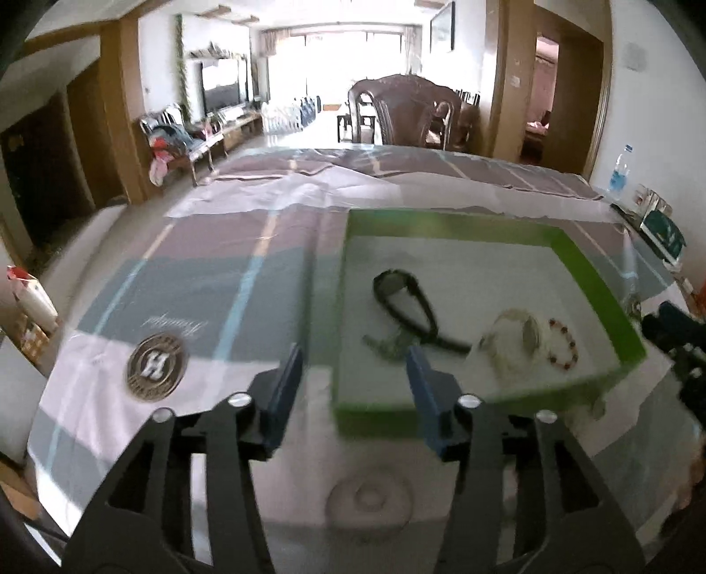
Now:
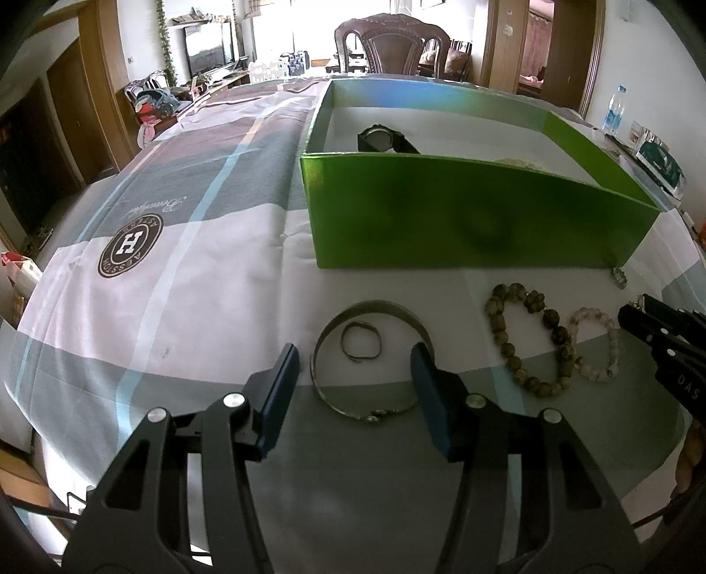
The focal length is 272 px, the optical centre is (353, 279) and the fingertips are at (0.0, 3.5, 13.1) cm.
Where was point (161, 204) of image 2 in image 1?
[181, 323]
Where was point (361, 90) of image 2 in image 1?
[376, 222]
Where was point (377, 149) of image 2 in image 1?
[390, 292]
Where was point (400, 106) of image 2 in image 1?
[413, 235]
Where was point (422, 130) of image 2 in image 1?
[434, 257]
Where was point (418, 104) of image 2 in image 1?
[431, 233]
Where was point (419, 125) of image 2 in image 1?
[431, 252]
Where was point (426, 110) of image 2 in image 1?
[438, 238]
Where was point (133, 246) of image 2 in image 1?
[159, 370]
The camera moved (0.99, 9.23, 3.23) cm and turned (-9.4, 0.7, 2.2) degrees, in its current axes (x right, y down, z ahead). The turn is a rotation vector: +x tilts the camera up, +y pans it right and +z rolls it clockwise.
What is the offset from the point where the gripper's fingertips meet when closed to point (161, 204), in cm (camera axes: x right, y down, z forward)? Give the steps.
Same point in image 1: (181, 323)
Lens distortion: too large to triangulate
Estimated depth ≈ 22.2 cm
Right of the camera ≈ -20.0 cm
Down from the camera ≈ -7.8 cm
Offset = (right, down, depth) − fingertips = (-20.0, -7.8, 22.2) − (0.0, 3.5, 13.1) = (-20.0, -11.3, 9.1) cm
If I closed now, would that point be between the fingertips? no
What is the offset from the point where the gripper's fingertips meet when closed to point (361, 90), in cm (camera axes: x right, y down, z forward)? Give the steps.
Same point in image 1: (376, 222)
Lens distortion: too large to triangulate
Estimated depth ≈ 23.9 cm
Right of the camera ≈ 0.8 cm
Down from the camera ≈ -20.2 cm
Offset = (right, down, depth) − fingertips = (0.8, -20.2, 23.9) − (0.0, 3.5, 13.1) = (0.8, -23.7, 10.8) cm
If I closed now, would that point be between the fingertips? no
